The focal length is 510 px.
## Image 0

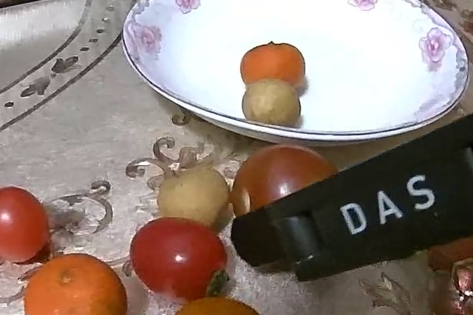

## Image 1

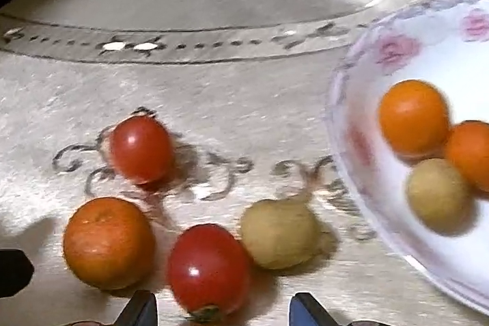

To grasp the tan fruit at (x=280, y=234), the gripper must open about 2.8 centimetres.
